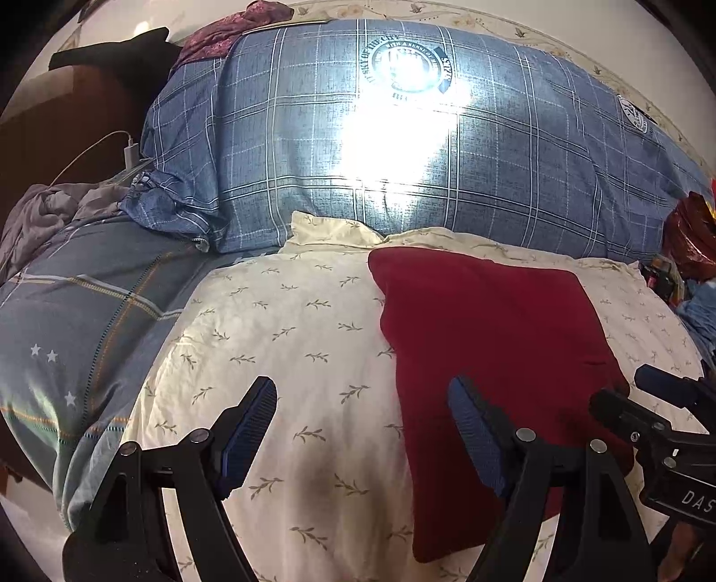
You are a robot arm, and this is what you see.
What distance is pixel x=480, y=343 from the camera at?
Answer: ~0.176 m.
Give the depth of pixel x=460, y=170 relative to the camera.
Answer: ~0.379 m.
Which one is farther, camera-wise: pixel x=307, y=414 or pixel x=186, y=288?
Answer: Pixel x=186, y=288.
